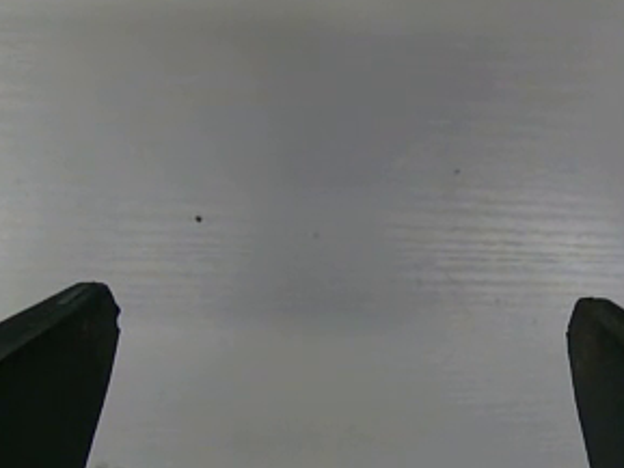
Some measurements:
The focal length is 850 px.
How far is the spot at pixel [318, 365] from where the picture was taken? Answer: 269 mm
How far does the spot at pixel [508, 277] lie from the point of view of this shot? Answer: 267 mm
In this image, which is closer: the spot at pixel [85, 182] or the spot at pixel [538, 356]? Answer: the spot at pixel [85, 182]
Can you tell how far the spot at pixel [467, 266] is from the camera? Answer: 263 mm
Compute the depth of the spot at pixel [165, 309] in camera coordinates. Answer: 254 mm
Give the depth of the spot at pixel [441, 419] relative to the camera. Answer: 285 mm
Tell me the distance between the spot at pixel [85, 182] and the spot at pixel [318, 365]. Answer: 91 mm
